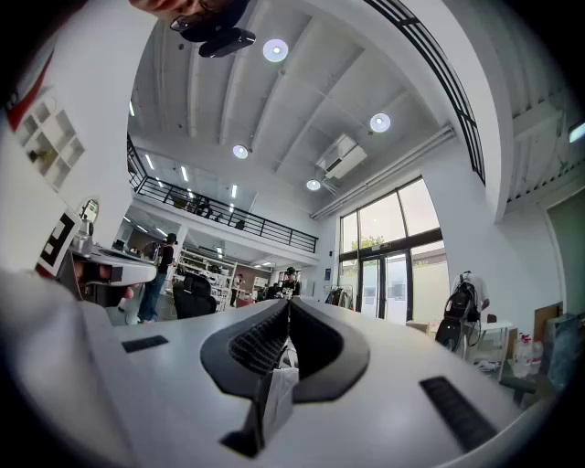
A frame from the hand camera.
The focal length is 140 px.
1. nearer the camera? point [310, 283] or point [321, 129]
point [321, 129]
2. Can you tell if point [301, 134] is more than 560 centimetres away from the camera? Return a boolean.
False
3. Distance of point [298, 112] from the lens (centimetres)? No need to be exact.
377
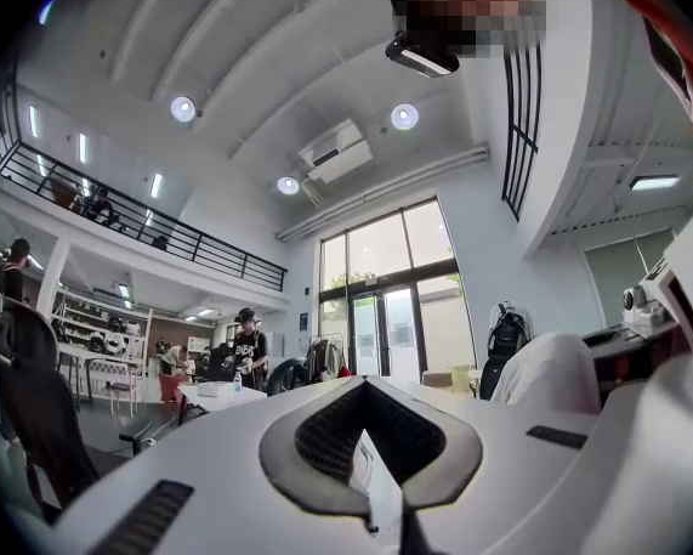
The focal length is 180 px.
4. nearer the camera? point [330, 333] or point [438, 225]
point [438, 225]
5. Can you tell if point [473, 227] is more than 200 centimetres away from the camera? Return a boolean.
True
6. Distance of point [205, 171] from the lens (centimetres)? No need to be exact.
404
